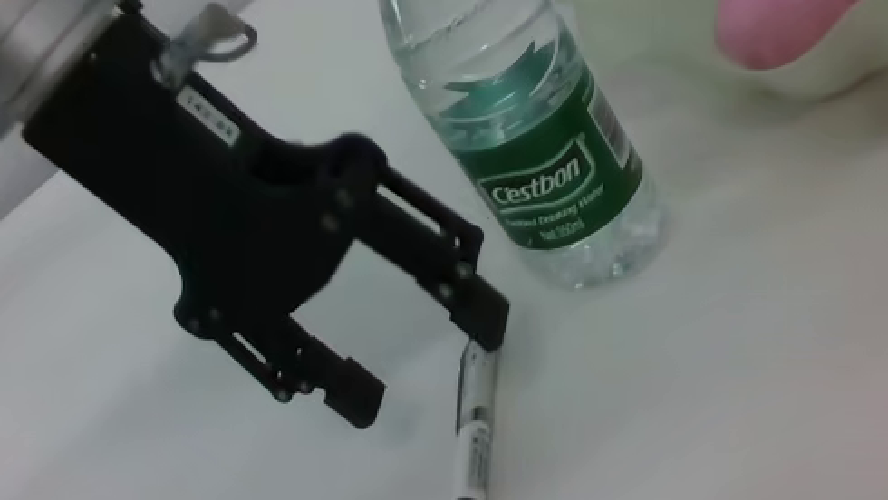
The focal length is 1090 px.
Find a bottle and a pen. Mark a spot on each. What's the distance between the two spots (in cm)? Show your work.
Bottle: pixel (484, 48), depth ≈ 36.9 cm
Pen: pixel (479, 365), depth ≈ 42.5 cm
Difference in the image plane ≈ 11.3 cm
Depth difference = 42.5 − 36.9 = 5.6 cm
Total distance = √(difference in the image plane² + depth difference²) = √(11.3² + 5.6²) = 12.6 cm
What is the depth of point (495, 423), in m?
0.410
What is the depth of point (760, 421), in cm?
34.9
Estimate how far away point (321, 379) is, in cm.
40.1
